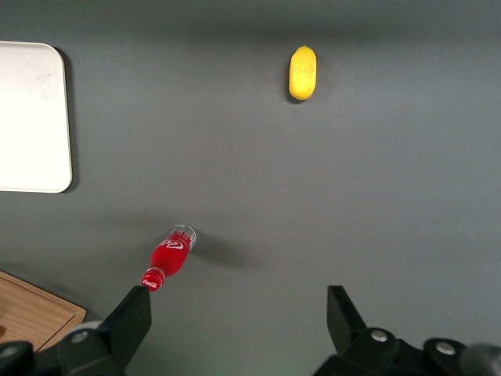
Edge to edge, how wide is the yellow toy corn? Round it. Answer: 4 cm
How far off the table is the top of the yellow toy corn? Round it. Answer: 5 cm
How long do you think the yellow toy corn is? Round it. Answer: 9 cm
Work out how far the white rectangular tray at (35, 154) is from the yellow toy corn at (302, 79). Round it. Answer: 51 cm
